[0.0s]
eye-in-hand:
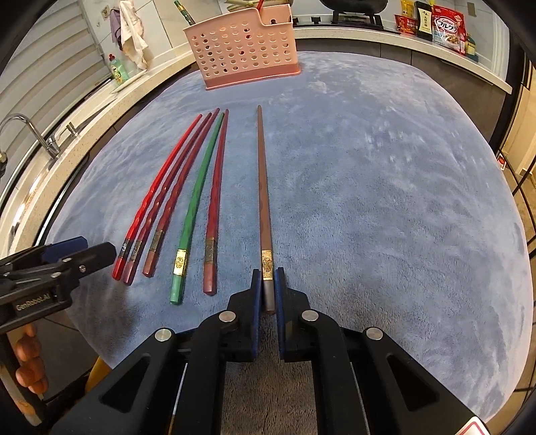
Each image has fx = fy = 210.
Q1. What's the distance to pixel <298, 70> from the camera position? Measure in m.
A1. 0.297

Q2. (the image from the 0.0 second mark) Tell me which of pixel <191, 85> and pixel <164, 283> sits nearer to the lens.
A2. pixel <164, 283>

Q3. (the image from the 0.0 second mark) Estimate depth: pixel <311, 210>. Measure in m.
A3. 0.146

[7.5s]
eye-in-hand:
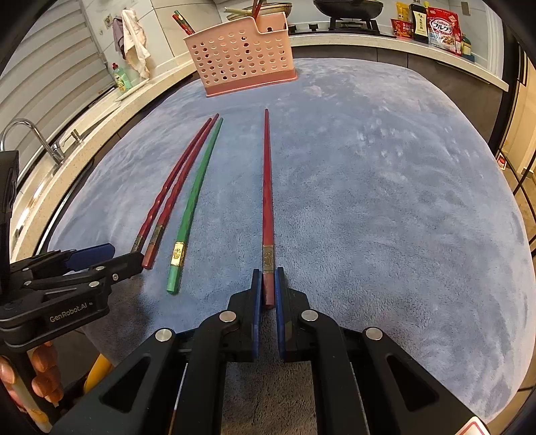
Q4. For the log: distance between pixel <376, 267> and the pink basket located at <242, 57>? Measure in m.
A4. 0.381

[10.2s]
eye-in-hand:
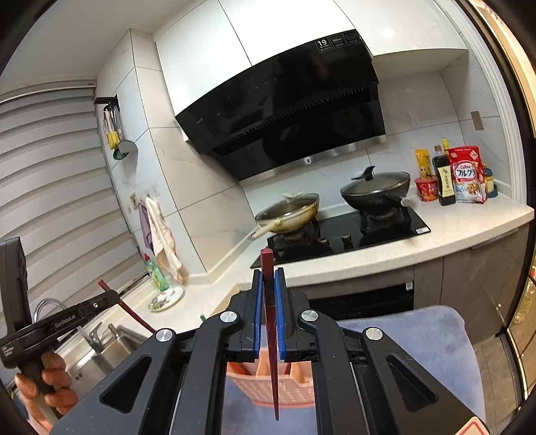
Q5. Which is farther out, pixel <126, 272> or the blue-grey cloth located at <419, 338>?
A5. pixel <126, 272>

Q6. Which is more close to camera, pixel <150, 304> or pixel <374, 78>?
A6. pixel <374, 78>

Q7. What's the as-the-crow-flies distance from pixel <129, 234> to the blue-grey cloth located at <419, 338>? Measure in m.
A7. 1.352

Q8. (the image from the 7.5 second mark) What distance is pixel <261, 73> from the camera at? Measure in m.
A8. 0.306

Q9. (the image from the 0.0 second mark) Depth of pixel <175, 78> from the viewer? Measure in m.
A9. 0.520

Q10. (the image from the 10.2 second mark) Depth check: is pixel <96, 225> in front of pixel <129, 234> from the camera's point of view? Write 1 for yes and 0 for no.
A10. 1

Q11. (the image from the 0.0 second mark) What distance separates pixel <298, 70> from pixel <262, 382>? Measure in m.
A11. 0.426

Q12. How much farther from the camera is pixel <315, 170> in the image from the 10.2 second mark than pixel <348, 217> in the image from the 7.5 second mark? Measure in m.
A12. 0.999

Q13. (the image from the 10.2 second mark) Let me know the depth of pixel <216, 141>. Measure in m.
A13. 0.915

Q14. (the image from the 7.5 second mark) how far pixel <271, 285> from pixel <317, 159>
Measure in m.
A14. 0.118

